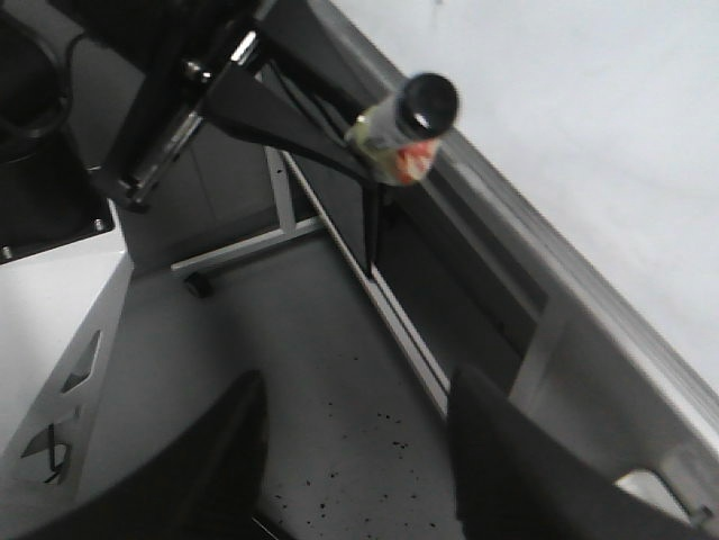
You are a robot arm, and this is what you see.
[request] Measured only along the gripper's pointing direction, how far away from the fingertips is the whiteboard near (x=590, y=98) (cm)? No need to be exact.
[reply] 21 centimetres along the approach axis.
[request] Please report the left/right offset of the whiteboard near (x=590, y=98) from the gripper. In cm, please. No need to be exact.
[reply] 13 centimetres to the right or so.
